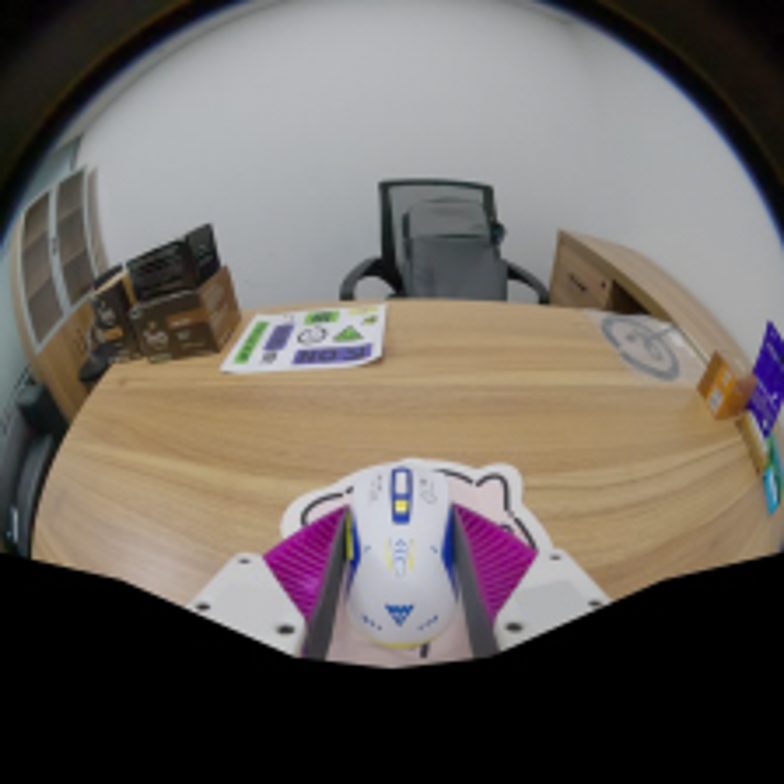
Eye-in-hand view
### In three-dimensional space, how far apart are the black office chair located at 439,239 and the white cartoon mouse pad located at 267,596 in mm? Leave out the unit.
999

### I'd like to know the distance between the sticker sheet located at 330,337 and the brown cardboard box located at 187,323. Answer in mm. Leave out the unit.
200

